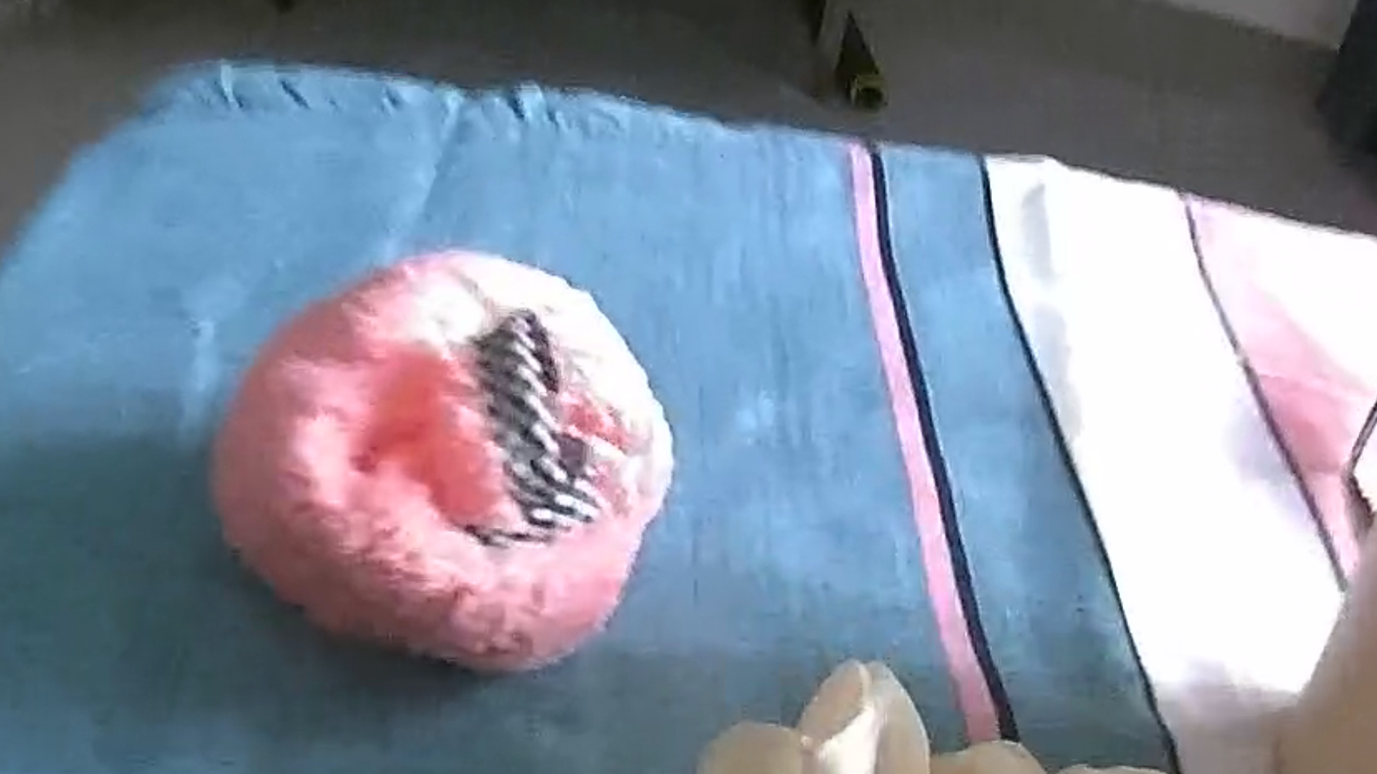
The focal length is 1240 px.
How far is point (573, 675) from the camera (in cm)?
22.8
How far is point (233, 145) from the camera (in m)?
0.34
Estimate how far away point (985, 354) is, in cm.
31.4
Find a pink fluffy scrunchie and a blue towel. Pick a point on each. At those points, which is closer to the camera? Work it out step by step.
Pink fluffy scrunchie: at (445, 452), depth ≈ 17.9 cm
Blue towel: at (22, 693), depth ≈ 20.7 cm
Compare the depths: 17.9 < 20.7
Closer to the camera: pink fluffy scrunchie
